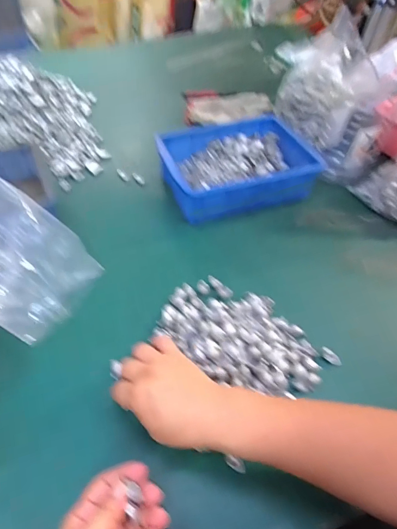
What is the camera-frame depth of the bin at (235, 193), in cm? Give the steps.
Opposite edges: (165, 184), (313, 149)
Real size across the line of sight ≈ 27.2 cm
Size in the image = √((313 - 165)² + (184 - 149)²) = 152 px
Focal length ≈ 340 px
Depth = focal length × real size / size in the image = 340 × 27.2 / 152 = 60.8 cm
